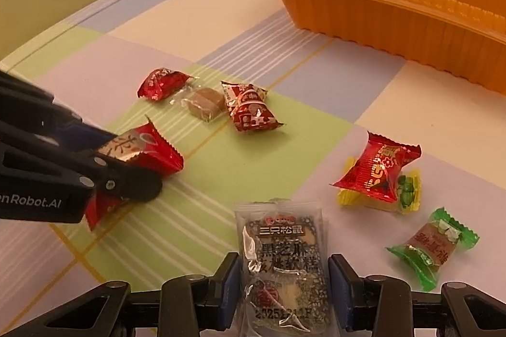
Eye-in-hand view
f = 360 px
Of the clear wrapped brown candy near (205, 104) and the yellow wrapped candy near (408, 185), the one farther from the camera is the clear wrapped brown candy.
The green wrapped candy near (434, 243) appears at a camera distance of 6.5 inches.
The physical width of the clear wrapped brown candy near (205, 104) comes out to 0.9 inches.
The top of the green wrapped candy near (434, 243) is 0.6 inches above the work surface.
